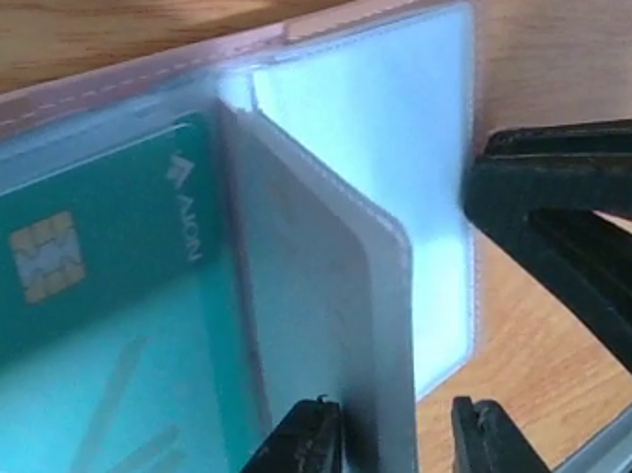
Find the gripper-frame vertical offset from the pointing axis to the card holder at x=60, y=330. In inches, please. up: 0.3 in
How far am I from the teal-green card, measured at the fingertips? In inches, please. 2.0 in
In this wrist-cam shot, is the card holder at x=60, y=330 right of the fingers? no
If we only count the gripper's forward direction, how far is the card holder at x=60, y=330 from the fingertips? In inches, please. 0.4 in
